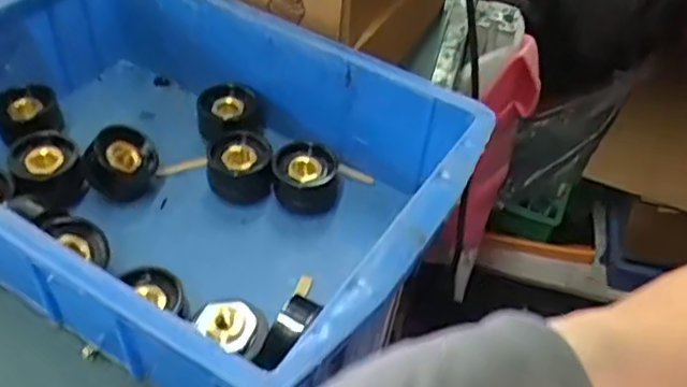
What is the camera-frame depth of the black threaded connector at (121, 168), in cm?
41.3
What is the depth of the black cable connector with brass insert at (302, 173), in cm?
41.5
